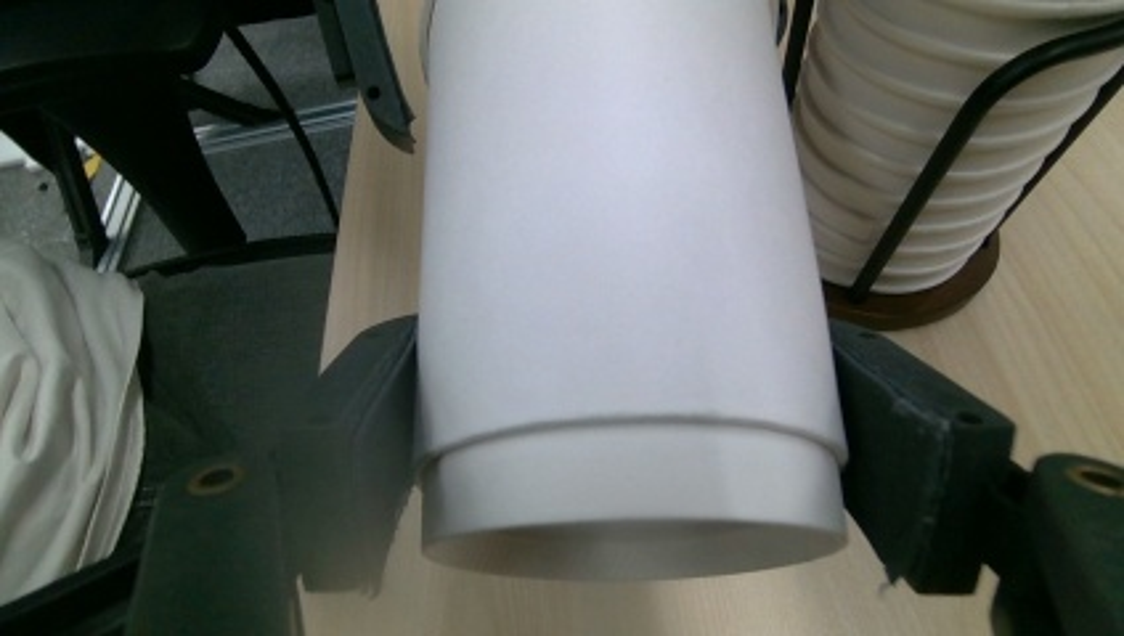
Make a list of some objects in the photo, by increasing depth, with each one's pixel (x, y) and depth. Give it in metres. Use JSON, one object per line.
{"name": "stack of white cups", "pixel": [881, 83], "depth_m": 0.175}
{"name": "black wire cup holder", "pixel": [857, 303], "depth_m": 0.241}
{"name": "white cloth", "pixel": [70, 390], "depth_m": 0.306}
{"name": "black office chair", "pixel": [110, 75], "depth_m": 0.342}

